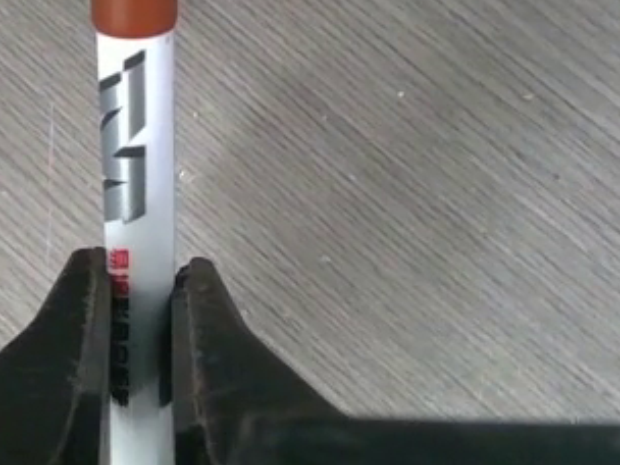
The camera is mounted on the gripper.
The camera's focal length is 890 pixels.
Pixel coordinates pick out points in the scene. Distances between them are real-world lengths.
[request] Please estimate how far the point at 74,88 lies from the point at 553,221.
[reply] about 135 mm
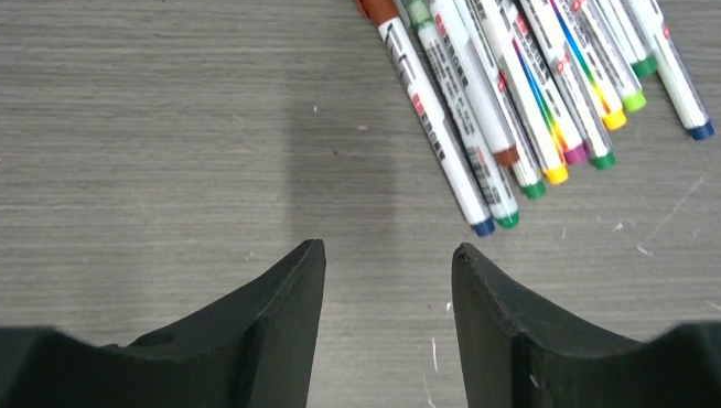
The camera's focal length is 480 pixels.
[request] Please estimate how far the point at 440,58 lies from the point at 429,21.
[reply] about 15 mm
